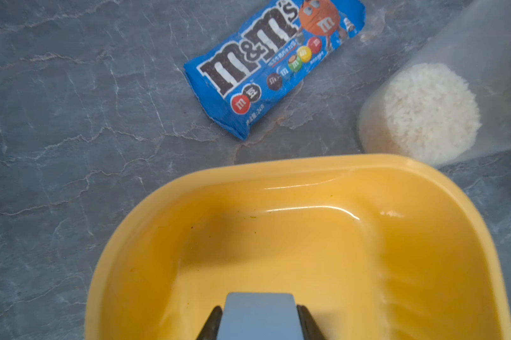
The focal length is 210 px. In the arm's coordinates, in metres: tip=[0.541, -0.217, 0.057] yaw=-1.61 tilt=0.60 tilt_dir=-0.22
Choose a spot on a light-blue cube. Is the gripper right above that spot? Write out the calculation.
Light-blue cube: pixel (259, 331)
Spot straight below the gripper: (259, 310)
Offset right in the picture ≈ -0.003 m
Offset up in the picture ≈ 0.002 m
Picture right, in the arm's axes = (cos(yaw), sin(yaw)) = (cos(-1.61), sin(-1.61)) = (-0.039, -0.999)
Picture up, in the arm's axes = (-sin(yaw), cos(yaw)) = (0.999, -0.039)
Move = offset right × picture right + offset up × picture up = -0.003 × (-0.039, -0.999) + 0.002 × (0.999, -0.039) = (0.002, 0.003) m
Target = tip + move = (0.541, -0.217) + (0.002, 0.003) = (0.543, -0.214) m
Length of the move = √(0.002² + 0.003²) = 0.004 m
Lined up (within 0.02 m)? 0.004 < 0.02, so yes
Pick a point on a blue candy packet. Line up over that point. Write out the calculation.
Blue candy packet: pixel (272, 65)
Spot straight below the gripper: (259, 310)
Offset right in the picture ≈ 0.014 m
Offset up in the picture ≈ 0.137 m
Picture right, in the arm's axes = (cos(yaw), sin(yaw)) = (cos(-1.61), sin(-1.61)) = (-0.039, -0.999)
Picture up, in the arm's axes = (-sin(yaw), cos(yaw)) = (0.999, -0.039)
Move = offset right × picture right + offset up × picture up = 0.014 × (-0.039, -0.999) + 0.137 × (0.999, -0.039) = (0.136, -0.019) m
Target = tip + move = (0.541, -0.217) + (0.136, -0.019) = (0.677, -0.236) m
Length of the move = √(0.136² + (-0.019)²) = 0.137 m
Lined up already (within 0.02 m)? 0.137 ≥ 0.02, so no
